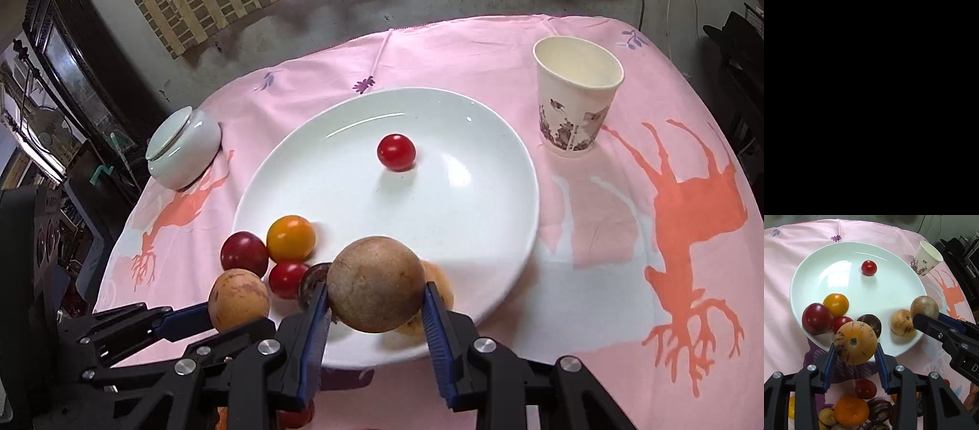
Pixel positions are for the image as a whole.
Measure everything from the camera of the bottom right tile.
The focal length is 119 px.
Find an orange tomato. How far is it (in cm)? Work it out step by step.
Pixel: (836, 304)
Endpoints: (829, 294), (845, 313)
Span in the image = √((845 - 829)² + (313 - 294)²) = 25 px
Actual span ≈ 3.6 cm
Distance from the camera = focal length · actual span / span in the image = 119 · 3.6 / 25 = 17.1 cm
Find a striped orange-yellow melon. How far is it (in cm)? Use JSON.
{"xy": [855, 342], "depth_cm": 10.0}
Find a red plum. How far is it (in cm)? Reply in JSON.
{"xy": [817, 321], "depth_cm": 13.0}
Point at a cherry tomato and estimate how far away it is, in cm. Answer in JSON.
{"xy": [869, 267], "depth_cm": 22.0}
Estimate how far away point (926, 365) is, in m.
0.184
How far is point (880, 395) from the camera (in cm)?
15.3
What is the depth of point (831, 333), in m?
0.163
